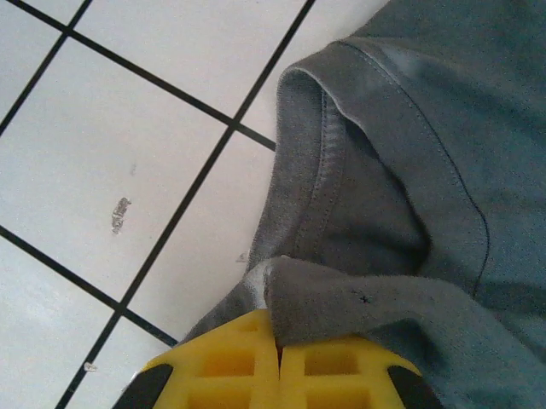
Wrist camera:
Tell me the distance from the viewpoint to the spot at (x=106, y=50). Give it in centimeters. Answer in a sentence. The camera is 16.7 cm from the spot at (x=106, y=50).
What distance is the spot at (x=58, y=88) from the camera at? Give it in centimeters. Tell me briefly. 16.6 cm or so.
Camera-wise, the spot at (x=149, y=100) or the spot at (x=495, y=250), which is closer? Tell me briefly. The spot at (x=495, y=250), I think.
